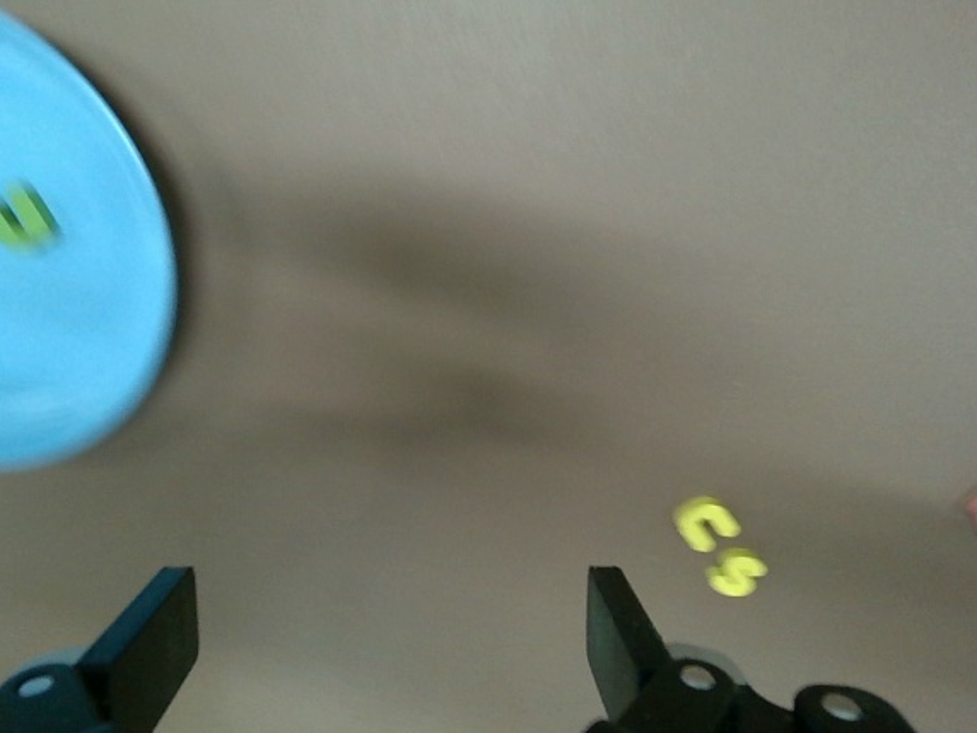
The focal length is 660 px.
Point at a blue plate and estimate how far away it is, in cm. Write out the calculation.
Location: (29, 263)
Edge pixels: (29, 29), (29, 465)
Span in pixels = 465 − 29 = 436 px
Actual span ≈ 18.6 cm
Distance = focal length × actual span ÷ span in pixels = 660 × 18.6 ÷ 436 = 28.2 cm
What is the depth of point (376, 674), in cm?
36.6
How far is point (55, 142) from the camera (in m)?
0.270
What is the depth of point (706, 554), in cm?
33.9
